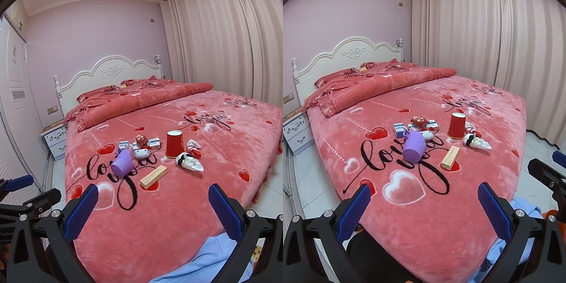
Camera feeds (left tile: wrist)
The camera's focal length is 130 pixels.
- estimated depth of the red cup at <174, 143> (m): 0.43
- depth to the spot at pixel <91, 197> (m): 0.09
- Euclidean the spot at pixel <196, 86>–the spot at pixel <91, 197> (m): 1.60
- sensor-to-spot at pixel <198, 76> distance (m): 1.89
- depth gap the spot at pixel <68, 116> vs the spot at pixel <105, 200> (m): 1.11
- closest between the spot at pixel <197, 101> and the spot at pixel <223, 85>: spot at pixel <197, 101>
